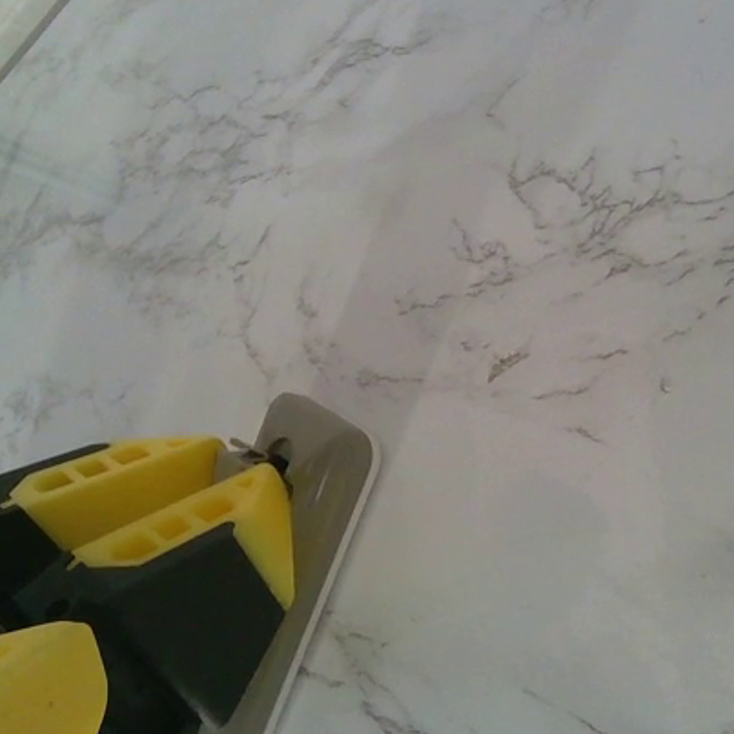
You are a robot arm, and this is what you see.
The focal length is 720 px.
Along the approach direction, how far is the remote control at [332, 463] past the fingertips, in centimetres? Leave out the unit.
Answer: 12.1
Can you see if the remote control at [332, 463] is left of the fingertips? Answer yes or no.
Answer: Yes.
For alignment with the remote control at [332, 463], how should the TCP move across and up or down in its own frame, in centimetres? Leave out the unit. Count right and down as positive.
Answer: (-3.8, 4.2)
